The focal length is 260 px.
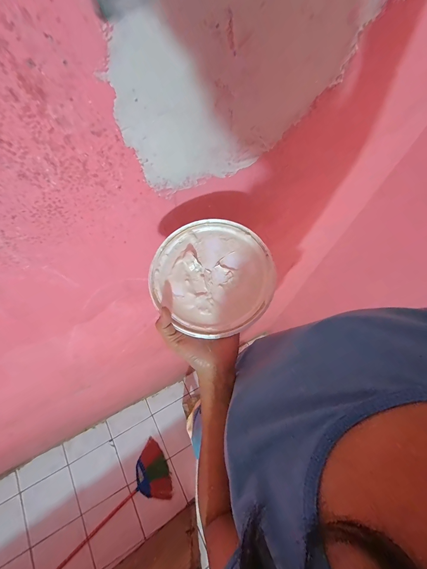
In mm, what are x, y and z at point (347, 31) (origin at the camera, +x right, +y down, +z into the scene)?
(191, -359, 363)

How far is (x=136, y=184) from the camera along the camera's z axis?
1.285 feet

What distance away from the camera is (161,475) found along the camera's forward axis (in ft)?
6.055

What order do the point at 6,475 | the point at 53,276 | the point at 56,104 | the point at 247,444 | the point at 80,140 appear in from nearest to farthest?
the point at 247,444
the point at 56,104
the point at 80,140
the point at 53,276
the point at 6,475

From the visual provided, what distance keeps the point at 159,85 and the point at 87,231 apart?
0.245 meters

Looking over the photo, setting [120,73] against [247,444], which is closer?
[247,444]

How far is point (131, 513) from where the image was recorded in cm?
174.0

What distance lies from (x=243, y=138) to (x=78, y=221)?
29.3 centimetres

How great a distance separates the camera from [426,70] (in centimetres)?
56.6

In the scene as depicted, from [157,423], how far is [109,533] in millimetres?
679

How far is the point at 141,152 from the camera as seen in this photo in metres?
0.353

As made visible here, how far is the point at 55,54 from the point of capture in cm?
23.5

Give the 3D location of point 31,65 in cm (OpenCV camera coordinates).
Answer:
(-16.6, -20.0, 23.3)

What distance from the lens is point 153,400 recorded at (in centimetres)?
204.9

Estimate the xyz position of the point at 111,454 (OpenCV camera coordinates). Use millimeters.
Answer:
(-759, 1265, 1895)

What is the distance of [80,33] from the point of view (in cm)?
23.1

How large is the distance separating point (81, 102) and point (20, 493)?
2582 millimetres

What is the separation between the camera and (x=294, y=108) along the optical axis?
1.404 feet

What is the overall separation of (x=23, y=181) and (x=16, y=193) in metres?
0.020

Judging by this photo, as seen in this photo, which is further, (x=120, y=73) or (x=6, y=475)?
(x=6, y=475)

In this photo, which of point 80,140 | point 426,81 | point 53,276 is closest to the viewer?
point 80,140

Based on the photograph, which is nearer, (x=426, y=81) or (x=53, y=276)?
(x=53, y=276)

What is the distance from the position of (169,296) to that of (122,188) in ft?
0.589
